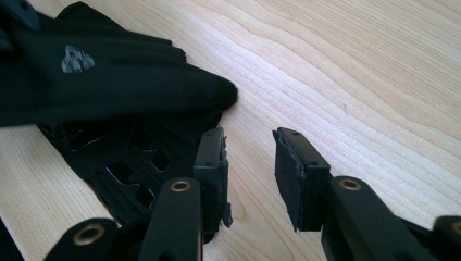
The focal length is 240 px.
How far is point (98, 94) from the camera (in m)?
0.117
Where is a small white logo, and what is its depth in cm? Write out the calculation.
Location: (77, 62)
Opposite edges: (75, 71), (81, 50)
Span in pixels = √((81 - 75)² + (71 - 50)²) = 22 px
Real span ≈ 1.1 cm
Distance from the camera = focal length × real span / span in pixels = 240 × 1.1 / 22 = 12.0 cm
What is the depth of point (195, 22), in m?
0.204
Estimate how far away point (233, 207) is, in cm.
15.0
